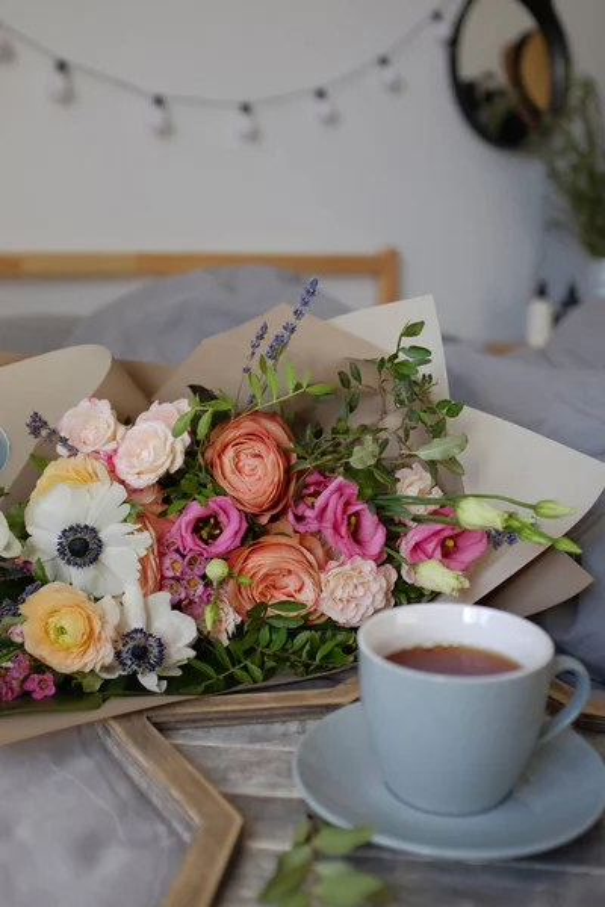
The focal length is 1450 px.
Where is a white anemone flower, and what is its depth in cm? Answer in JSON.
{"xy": [85, 537], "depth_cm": 85.6}
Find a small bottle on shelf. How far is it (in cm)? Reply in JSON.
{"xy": [539, 318], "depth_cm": 252.8}
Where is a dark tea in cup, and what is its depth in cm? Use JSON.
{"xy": [454, 659], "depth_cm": 76.4}
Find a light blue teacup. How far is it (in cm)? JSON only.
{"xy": [459, 712], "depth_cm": 70.5}
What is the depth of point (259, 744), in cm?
80.3
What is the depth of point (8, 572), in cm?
88.3
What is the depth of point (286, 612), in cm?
88.6
